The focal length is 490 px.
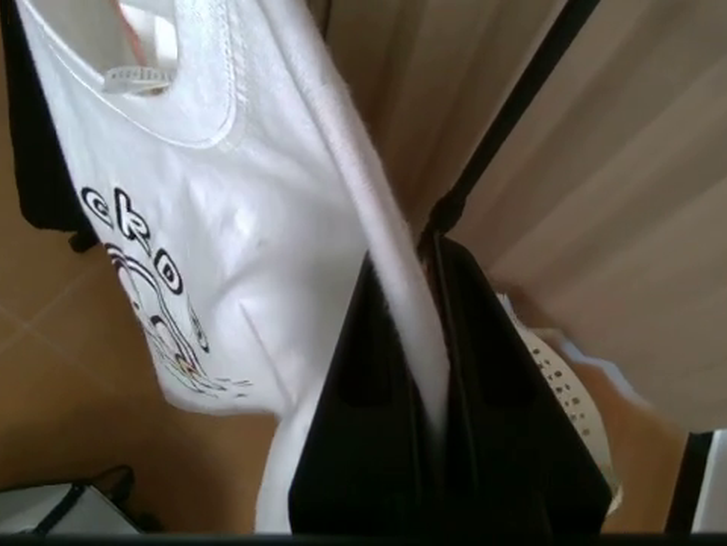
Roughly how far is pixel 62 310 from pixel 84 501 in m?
0.541

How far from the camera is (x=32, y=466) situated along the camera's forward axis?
42.64 inches

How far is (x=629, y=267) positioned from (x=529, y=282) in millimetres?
301

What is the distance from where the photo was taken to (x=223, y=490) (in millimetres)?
1137

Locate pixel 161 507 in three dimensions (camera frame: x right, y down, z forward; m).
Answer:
(-0.456, 0.528, 1.100)

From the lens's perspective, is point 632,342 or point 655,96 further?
point 632,342

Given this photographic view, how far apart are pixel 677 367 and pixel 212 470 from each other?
124.3 centimetres

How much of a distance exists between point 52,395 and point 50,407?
1.15 inches

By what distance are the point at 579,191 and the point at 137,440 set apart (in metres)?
1.151

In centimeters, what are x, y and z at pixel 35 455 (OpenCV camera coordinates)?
(-73.1, 40.8, 109.3)

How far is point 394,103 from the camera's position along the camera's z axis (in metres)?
1.153

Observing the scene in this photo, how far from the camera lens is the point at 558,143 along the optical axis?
97.3 cm

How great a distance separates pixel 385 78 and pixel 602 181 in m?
0.525

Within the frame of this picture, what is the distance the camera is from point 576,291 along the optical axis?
128.3cm

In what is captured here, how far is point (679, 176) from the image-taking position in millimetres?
856

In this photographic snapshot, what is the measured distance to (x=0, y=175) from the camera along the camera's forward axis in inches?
53.13

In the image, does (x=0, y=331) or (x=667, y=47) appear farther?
(x=0, y=331)

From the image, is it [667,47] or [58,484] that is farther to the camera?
[58,484]

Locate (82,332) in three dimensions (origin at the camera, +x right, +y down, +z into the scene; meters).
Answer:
(-0.701, 0.149, 1.226)

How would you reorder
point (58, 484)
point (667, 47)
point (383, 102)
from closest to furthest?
point (667, 47), point (58, 484), point (383, 102)

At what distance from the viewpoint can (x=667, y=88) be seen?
75.7 cm

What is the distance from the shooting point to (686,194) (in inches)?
34.48

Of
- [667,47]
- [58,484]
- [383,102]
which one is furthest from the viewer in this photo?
[383,102]
